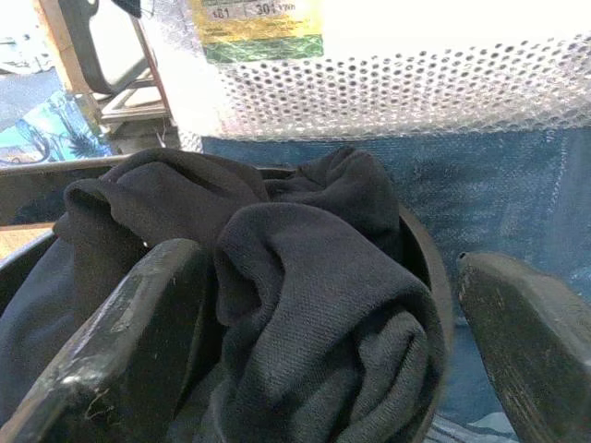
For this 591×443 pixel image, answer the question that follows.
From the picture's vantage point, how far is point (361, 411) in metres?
0.111

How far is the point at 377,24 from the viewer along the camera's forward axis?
228mm

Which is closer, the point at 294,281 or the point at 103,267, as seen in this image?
the point at 294,281

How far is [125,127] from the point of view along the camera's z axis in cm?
52.8

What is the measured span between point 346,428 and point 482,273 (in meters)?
0.061

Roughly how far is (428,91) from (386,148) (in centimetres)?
5.2

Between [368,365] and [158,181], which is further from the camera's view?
[158,181]

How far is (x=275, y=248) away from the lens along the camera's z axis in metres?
0.133

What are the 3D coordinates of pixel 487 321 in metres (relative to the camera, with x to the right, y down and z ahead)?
(0.043, 0.022, 0.084)

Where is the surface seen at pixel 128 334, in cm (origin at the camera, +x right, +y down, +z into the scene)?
(-2.8, 1.9, 6.3)

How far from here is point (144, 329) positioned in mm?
65

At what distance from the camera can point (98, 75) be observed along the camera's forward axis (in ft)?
1.419

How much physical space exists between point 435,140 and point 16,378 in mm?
289

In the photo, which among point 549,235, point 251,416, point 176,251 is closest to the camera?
point 176,251

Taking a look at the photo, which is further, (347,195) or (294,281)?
(347,195)

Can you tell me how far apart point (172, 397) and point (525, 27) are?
0.868 feet

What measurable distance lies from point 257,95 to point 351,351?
21.3 centimetres

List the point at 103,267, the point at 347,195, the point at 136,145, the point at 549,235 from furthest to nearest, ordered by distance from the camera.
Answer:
1. the point at 136,145
2. the point at 549,235
3. the point at 347,195
4. the point at 103,267

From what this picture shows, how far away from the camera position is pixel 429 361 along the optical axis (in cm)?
12.6

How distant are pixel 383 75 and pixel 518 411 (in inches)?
8.80

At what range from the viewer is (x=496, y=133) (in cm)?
27.2

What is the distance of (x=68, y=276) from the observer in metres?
0.176

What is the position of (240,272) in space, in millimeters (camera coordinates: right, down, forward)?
(-20, 17, 130)
